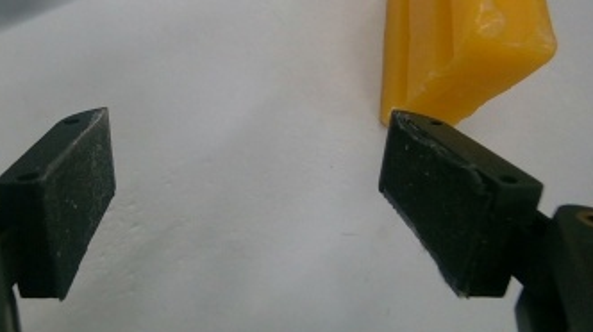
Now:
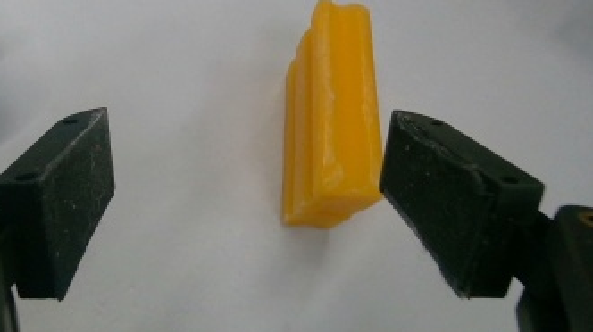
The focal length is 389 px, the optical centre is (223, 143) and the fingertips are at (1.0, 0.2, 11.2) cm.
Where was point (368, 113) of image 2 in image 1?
out of view
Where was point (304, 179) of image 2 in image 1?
[435, 48]
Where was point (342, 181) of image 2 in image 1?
[502, 30]
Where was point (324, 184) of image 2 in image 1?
[479, 32]
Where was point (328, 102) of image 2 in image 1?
out of view
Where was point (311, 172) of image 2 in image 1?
[452, 32]
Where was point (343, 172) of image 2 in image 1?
[505, 21]
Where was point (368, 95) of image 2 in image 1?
out of view
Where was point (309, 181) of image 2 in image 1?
[448, 43]
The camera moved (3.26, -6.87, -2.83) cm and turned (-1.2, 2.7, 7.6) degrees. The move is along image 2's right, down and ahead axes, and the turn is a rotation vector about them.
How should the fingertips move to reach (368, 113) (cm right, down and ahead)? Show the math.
Same point in image 1: out of view, so can't triangulate
Depth by eye ~ 17.8 cm
Right of the camera = (x - centre x) * depth / focal length = (368 - 223) * 17.8 / 389 = 6.6 cm
Down from the camera = (y - centre y) * depth / focal length = (113 - 143) * 17.8 / 389 = -1.4 cm
From the fingertips = (right, down, depth) - fingertips = (6.6, -1.4, 17.8) - (1.0, 0.2, 11.2) = (5.6, -1.6, 6.6) cm
Between the fingers? no
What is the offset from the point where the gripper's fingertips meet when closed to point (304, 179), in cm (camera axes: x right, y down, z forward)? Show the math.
Same point in image 1: (435, 48)
Lens distortion: small
With the camera's turn undone = (435, 48) rotated by (1.2, -2.7, -7.6) degrees = (398, 16)
Shift in y = 16 - 179 = -163 px
Pixels from centre = 16 - 143 = -127 px
Depth = (focal length * move down - pixels from centre * move ahead) / shift = (389 * (-6.87) - (-127) * (-2.83)) / (-163) = (-2672.43 - 359.41) / (-163) = -3031.84 / (-163) = 18.6 cm
Right of the camera = (x - centre x) * depth / focal length = (304 - 223) * 18.6 / 389 = 3.9 cm
Down from the camera = (y - centre y) * depth / focal length = (179 - 143) * 18.6 / 389 = 1.7 cm
From the fingertips = (right, down, depth) - fingertips = (3.9, 1.7, 18.6) - (1.0, 0.2, 11.2) = (2.9, 1.5, 7.4) cm
Between the fingers? no
